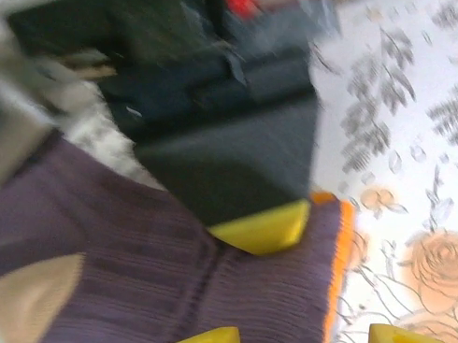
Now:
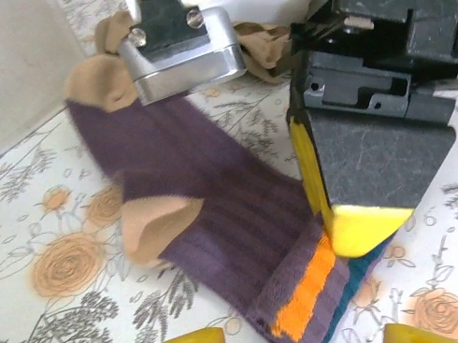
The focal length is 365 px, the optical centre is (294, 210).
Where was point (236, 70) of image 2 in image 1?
moved
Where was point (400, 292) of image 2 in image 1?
[393, 244]
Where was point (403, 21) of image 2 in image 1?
moved
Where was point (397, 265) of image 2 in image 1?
[386, 213]
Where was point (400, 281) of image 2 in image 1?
[391, 231]
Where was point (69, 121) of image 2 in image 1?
hidden
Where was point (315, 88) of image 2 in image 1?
moved
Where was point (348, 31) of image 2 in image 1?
moved
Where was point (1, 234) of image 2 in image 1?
out of view
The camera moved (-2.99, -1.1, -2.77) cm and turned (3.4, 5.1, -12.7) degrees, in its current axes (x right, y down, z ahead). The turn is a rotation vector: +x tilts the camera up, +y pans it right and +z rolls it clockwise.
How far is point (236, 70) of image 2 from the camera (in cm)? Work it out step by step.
In image 1: it moved, so can't triangulate
Depth: about 12.6 cm
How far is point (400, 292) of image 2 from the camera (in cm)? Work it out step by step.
In image 1: (393, 244)
Lens distortion: small
With the camera's turn undone = (393, 244) rotated by (-3.4, -5.1, 12.7) degrees = (348, 282)
Shift in x = 348 - 400 = -52 px
Pixels from centre = 348 - 294 = 54 px
Depth = (focal length * move right - pixels from centre * move ahead) / shift = (365 * (-2.99) - 54 * (-2.77)) / (-52) = (-1091.35 - (-149.58)) / (-52) = -941.77 / (-52) = 18.1 cm
